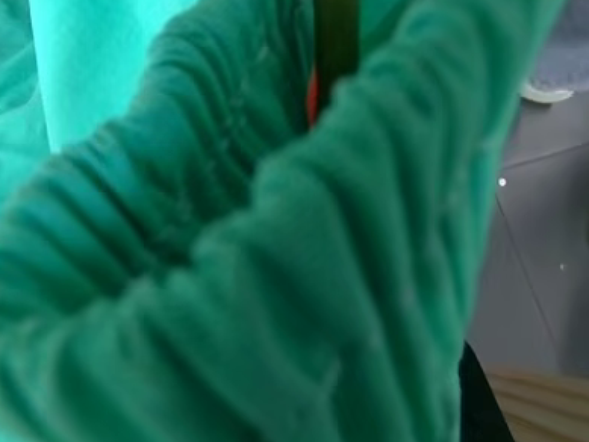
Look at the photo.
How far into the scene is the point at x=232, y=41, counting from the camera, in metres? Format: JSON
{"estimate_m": 0.077}
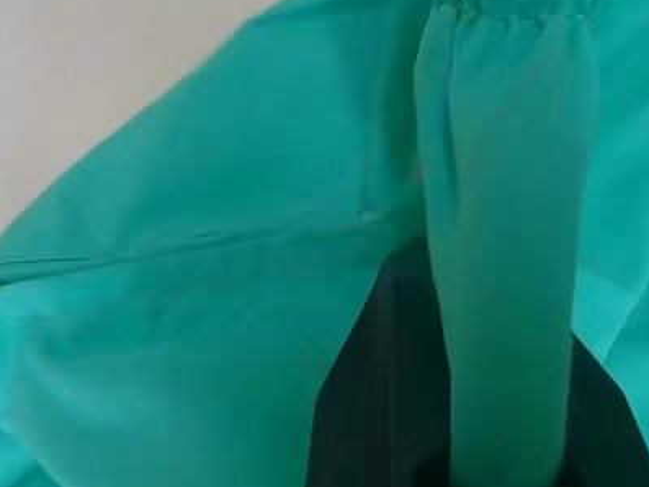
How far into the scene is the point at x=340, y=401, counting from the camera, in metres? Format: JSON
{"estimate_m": 0.062}
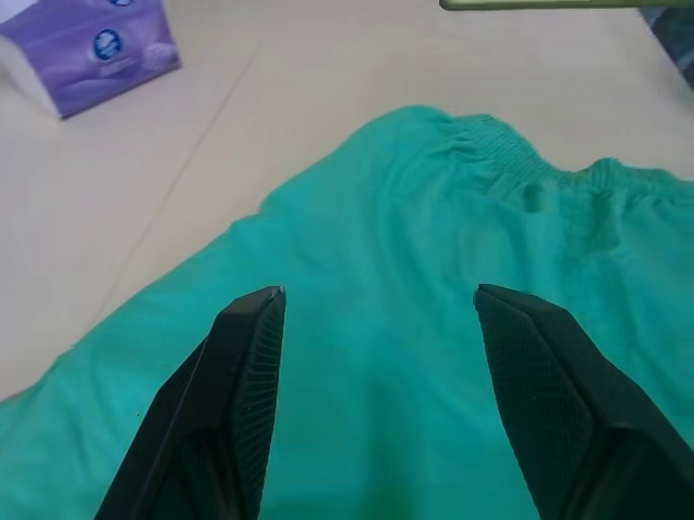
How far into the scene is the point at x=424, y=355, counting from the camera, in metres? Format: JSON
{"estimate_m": 0.182}
